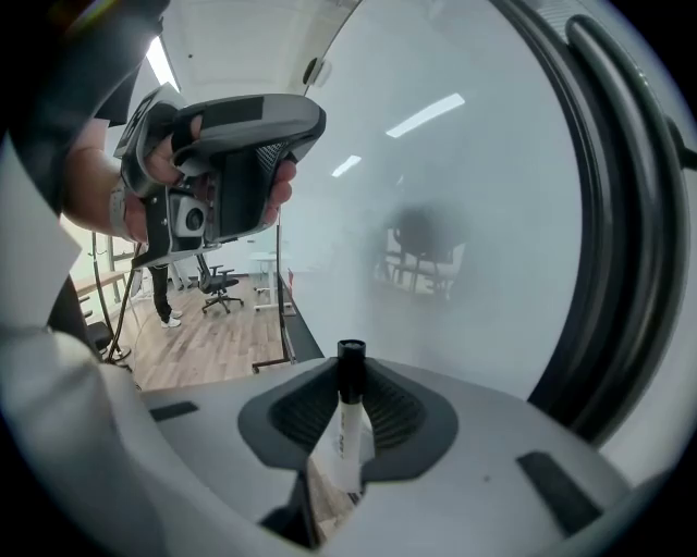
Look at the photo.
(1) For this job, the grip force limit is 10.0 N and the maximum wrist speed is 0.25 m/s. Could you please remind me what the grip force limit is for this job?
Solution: The grip force limit is 10.0 N.
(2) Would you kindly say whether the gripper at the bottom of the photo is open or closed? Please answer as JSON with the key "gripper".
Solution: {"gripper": "closed"}
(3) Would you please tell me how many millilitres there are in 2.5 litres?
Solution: 2,500 millilitres
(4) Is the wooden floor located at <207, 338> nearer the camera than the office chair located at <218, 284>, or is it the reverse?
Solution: It's the wooden floor.
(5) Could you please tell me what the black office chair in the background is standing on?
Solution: The wooden floor
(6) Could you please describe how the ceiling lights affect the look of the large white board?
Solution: The ceiling lights show up as bright reflections on the board's glossy surface.
